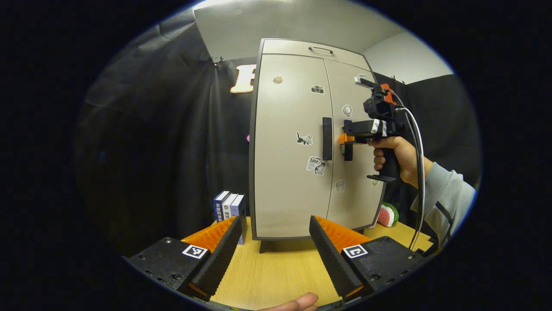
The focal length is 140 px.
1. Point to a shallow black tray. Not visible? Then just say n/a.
n/a
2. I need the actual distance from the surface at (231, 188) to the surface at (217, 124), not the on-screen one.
About 0.485 m.
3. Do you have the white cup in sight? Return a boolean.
False
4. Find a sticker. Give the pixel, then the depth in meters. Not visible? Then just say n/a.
(314, 163), 0.421 m
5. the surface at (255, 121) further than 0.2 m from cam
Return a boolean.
True
